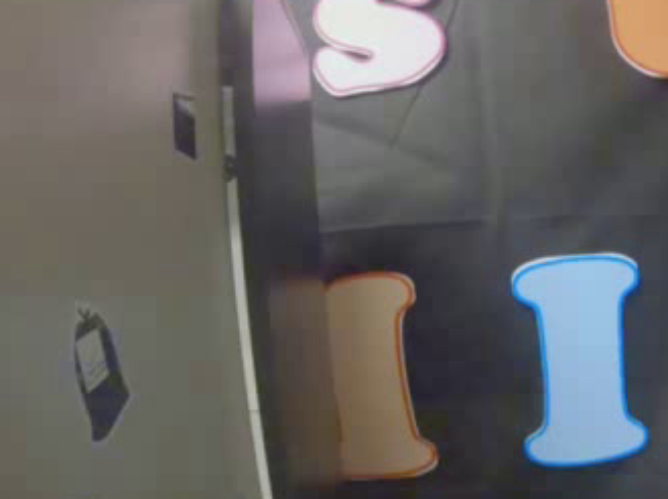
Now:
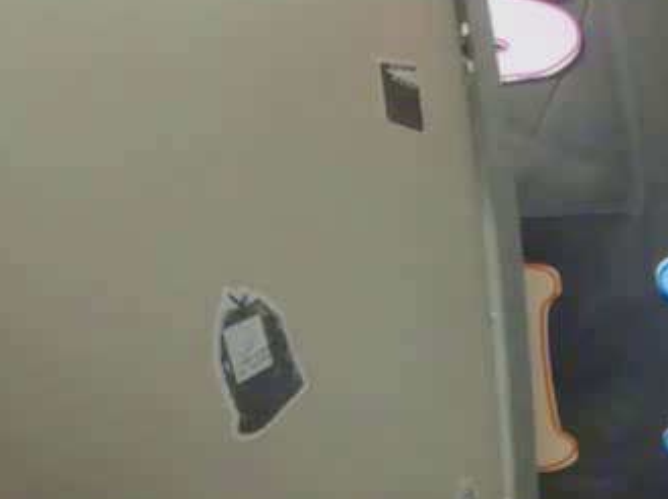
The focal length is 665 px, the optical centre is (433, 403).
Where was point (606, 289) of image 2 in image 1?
[461, 296]
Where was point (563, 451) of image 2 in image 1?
[420, 458]
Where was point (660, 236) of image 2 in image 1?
[517, 242]
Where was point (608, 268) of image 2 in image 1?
[463, 276]
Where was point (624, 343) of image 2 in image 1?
[481, 351]
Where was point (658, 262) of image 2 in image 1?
[514, 269]
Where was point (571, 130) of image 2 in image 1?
[430, 138]
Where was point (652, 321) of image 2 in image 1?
[510, 329]
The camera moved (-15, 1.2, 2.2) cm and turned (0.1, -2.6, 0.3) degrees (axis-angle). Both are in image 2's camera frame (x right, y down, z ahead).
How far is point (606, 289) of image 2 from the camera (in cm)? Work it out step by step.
Match in image 1: (461, 296)
Lens distortion: too large to triangulate
Depth ≈ 83.3 cm
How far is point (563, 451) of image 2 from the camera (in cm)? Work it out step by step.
Match in image 1: (420, 458)
Lens distortion: too large to triangulate
Depth ≈ 90.2 cm
